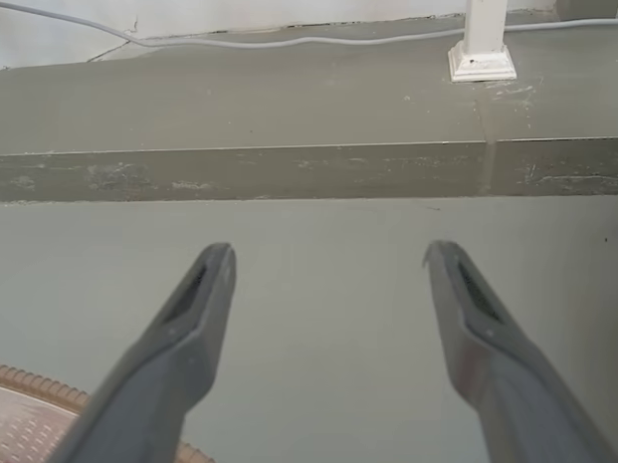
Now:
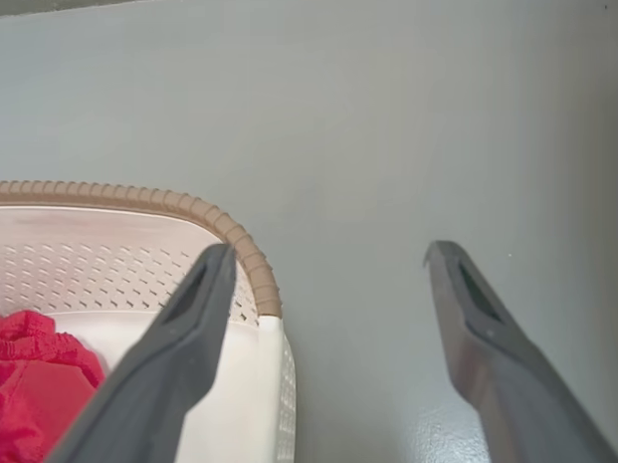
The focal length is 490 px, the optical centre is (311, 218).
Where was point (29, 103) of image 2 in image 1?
[90, 280]
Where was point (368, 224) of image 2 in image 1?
[392, 433]
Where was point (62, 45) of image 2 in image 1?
[127, 232]
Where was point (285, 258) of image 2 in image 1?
[310, 461]
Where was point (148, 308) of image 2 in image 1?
out of view
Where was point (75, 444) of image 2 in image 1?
on the gripper
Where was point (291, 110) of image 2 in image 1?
[324, 311]
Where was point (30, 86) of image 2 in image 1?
[93, 265]
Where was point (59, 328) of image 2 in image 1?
out of view
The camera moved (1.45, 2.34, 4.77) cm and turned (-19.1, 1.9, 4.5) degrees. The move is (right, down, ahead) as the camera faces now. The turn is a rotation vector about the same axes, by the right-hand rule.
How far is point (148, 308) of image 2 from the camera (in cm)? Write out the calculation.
Same point in image 1: out of view, so can't triangulate
Estimated depth ≈ 31.0 cm
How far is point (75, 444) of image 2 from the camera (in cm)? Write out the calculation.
Same point in image 1: it moves with the camera, so can't triangulate
Estimated depth ≈ 6.5 cm
